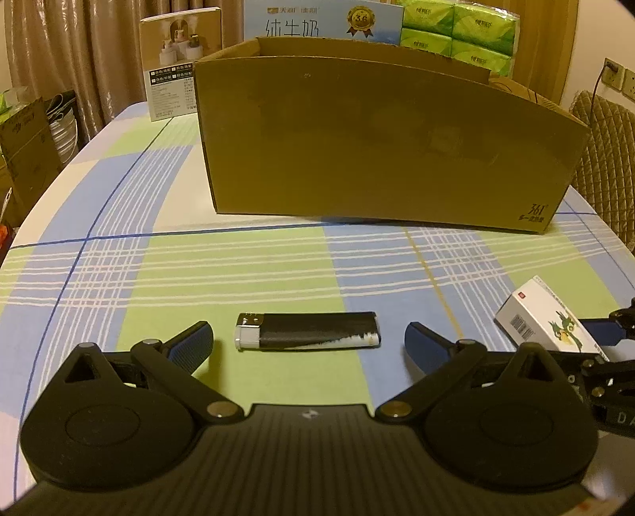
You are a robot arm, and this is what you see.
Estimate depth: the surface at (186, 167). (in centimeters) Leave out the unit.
29.9
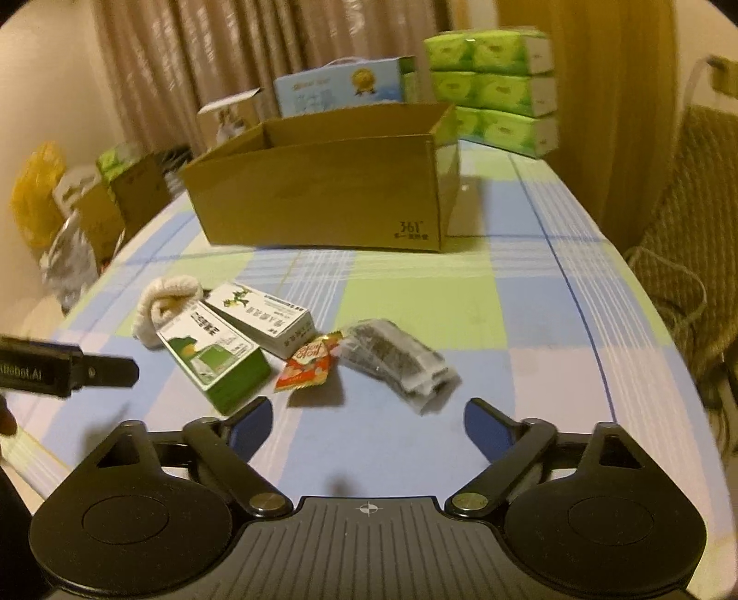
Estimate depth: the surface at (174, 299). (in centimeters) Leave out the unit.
30.9
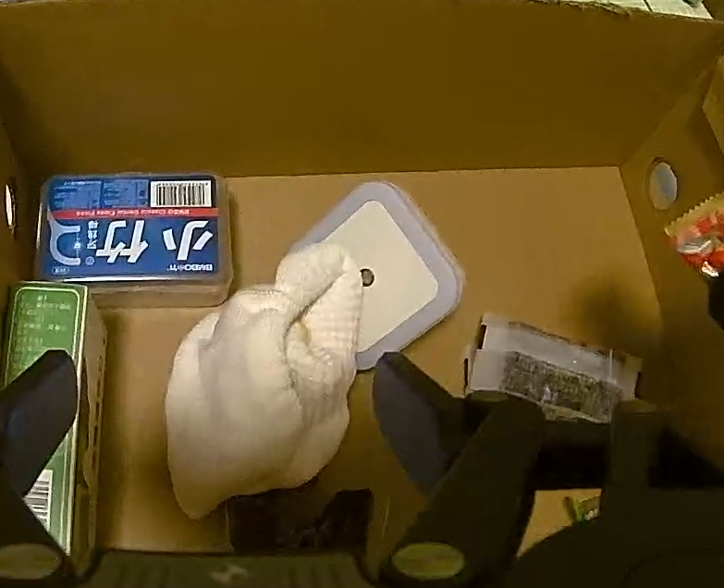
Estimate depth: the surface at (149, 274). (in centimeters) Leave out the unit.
27.2
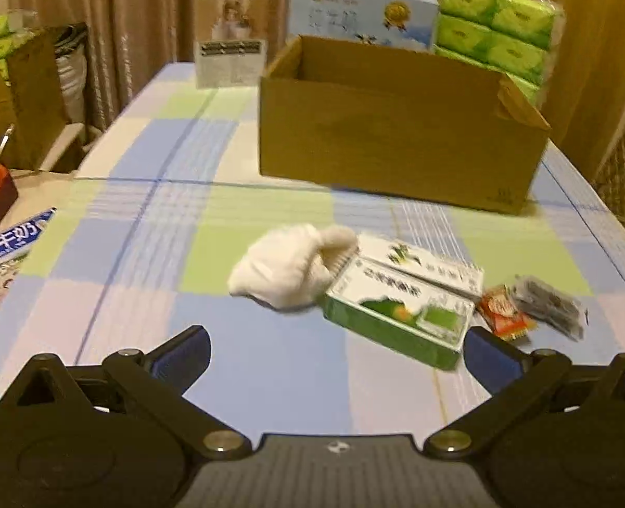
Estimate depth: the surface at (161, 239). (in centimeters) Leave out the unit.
37.9
